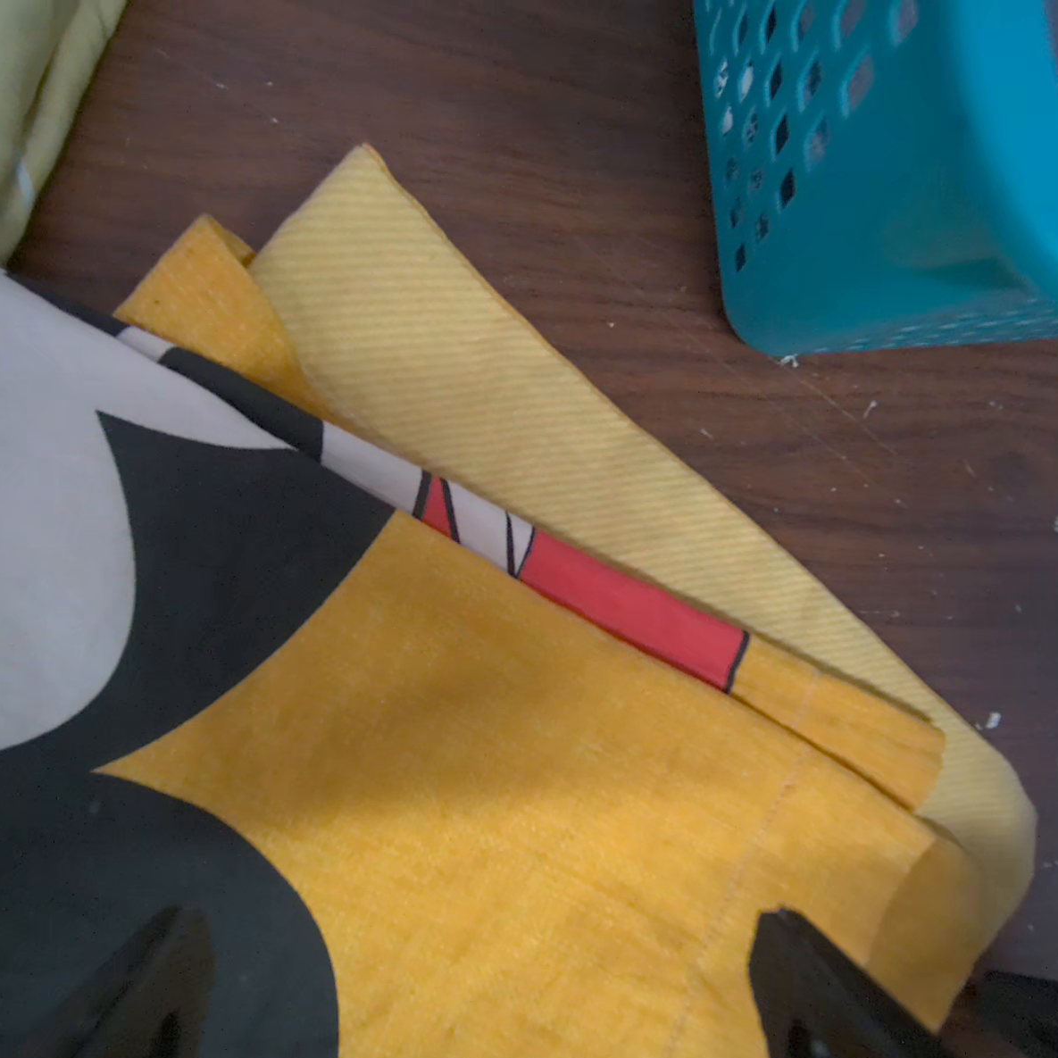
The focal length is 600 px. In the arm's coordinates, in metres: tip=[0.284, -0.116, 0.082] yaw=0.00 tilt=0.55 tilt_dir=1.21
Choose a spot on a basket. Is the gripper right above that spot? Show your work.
Basket: pixel (927, 210)
Where the gripper would land: (438, 784)
Offset right in the image: about 0.065 m
Offset up in the image: about 0.099 m
Image right, in the arm's axes = (cos(yaw), sin(yaw)) = (cos(0.00), sin(0.00)) = (1.000, 0.000)
Image up, in the arm's axes = (-sin(yaw), cos(yaw)) = (0.000, 1.000)
Move = offset right * image right + offset up * image up = 0.065 * (1.000, 0.000) + 0.099 * (0.000, 1.000) = (0.065, 0.099) m
Goal = tip + move = (0.284, -0.116) + (0.065, 0.099) = (0.349, -0.017) m
Distance to move = sqrt(0.065^2 + 0.099^2) = 0.118 m
Lined up (within 0.02 m)? 0.118 >= 0.02, so no
